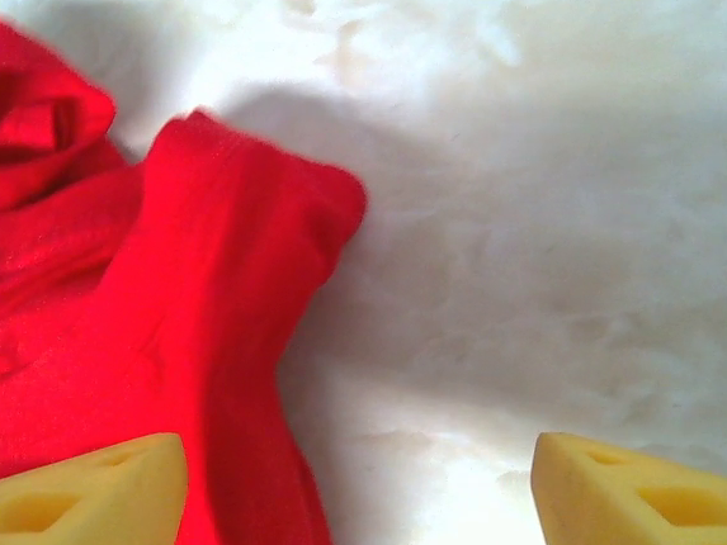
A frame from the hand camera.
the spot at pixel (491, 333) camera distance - 5.5 in
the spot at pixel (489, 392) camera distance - 5.4 in
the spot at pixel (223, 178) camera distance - 4.6 in
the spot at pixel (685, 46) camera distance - 5.2 in
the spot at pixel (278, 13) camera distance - 6.6 in
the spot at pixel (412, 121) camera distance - 6.0 in
